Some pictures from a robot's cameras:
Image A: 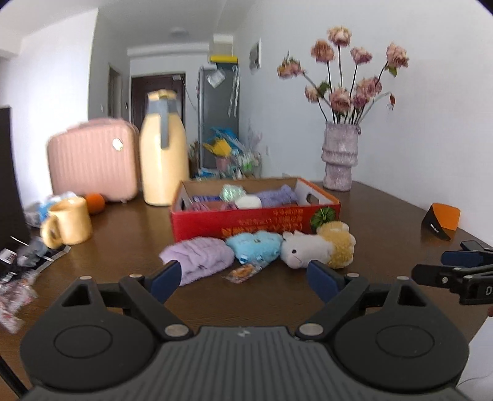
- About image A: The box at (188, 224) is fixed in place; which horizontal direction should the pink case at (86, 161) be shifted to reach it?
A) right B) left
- A
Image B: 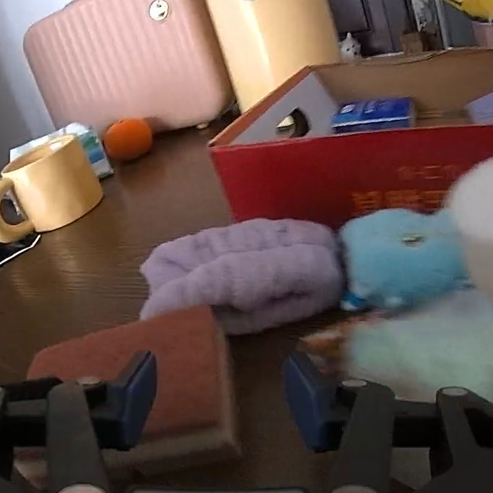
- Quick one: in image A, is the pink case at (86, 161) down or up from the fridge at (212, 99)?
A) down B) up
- A
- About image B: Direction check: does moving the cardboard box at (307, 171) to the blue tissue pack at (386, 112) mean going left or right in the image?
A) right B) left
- A
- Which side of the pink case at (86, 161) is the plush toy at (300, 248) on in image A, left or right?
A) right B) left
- A
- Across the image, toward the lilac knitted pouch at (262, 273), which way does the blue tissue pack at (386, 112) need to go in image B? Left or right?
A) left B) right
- A
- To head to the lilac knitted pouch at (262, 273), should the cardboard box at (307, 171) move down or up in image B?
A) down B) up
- A
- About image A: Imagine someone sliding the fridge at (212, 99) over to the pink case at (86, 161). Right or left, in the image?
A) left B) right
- A
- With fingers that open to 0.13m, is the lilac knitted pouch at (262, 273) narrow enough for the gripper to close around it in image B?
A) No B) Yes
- B
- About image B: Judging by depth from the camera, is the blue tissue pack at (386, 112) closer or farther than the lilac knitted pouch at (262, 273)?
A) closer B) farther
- B
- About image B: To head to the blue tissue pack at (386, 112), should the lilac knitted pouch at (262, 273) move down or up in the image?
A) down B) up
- B
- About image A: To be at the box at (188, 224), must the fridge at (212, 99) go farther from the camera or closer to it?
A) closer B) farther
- A
